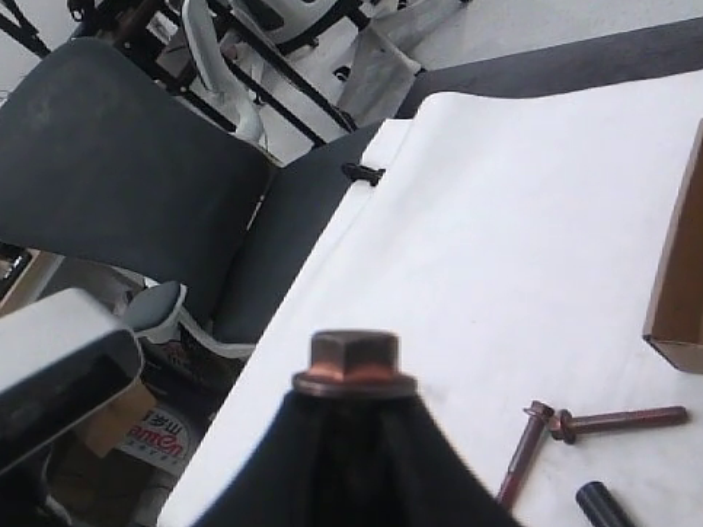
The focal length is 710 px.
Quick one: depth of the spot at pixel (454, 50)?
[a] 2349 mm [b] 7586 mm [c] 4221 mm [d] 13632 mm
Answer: [a]
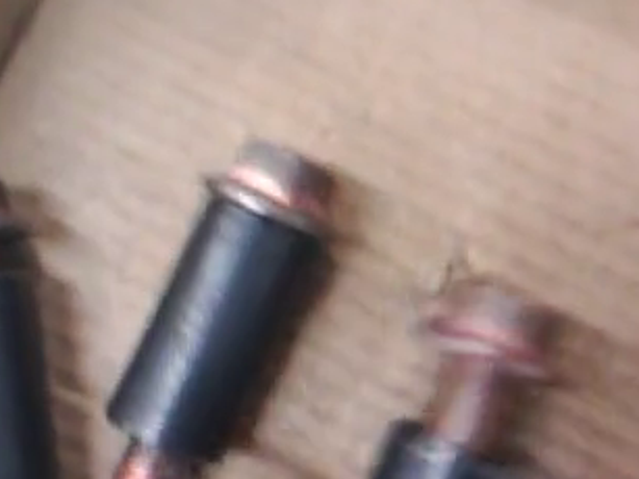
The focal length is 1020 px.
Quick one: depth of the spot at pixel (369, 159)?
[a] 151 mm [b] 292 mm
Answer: [a]
